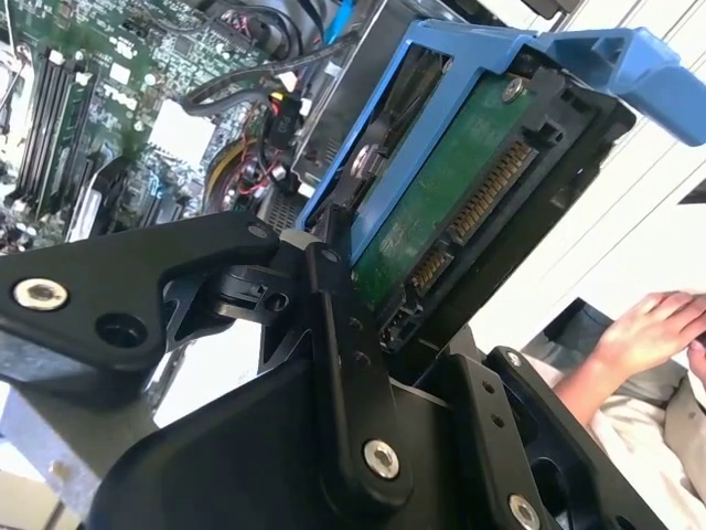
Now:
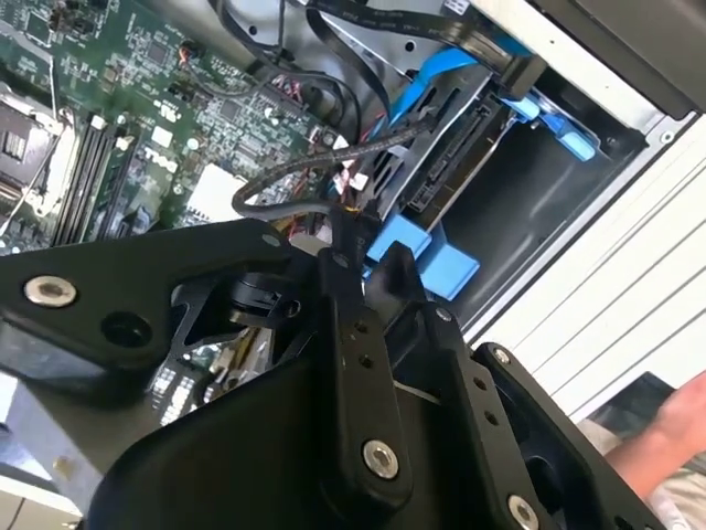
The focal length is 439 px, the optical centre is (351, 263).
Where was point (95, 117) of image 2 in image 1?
[53, 52]
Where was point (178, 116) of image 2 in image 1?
[134, 53]
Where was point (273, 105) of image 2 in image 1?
[223, 41]
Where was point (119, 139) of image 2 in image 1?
[78, 74]
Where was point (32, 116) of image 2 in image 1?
out of view
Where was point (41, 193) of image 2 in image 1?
[4, 133]
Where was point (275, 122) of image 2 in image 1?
[226, 56]
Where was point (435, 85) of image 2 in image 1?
[359, 5]
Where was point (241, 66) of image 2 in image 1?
[192, 3]
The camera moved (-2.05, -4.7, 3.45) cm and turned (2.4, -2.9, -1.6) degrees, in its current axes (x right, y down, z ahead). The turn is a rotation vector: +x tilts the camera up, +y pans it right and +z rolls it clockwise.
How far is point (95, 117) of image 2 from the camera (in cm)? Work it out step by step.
In image 1: (53, 52)
Lens distortion: small
With the camera's turn undone = (53, 52) rotated by (-2.4, 2.9, 1.6) degrees = (95, 73)
Disparity in y = 73 - 117 = -44 px
Pixels from centre = 73 - 263 = -190 px
Depth = (focal length * move down - pixels from centre * move ahead) / disparity = (439 * (-4.7) - (-190) * 3.45) / (-44) = (-2063.3 - (-655.5)) / (-44) = -1407.8 / (-44) = 32.0 cm
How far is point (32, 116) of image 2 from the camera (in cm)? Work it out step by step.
In image 1: out of view, so can't triangulate
Depth by eye ~ 32.2 cm
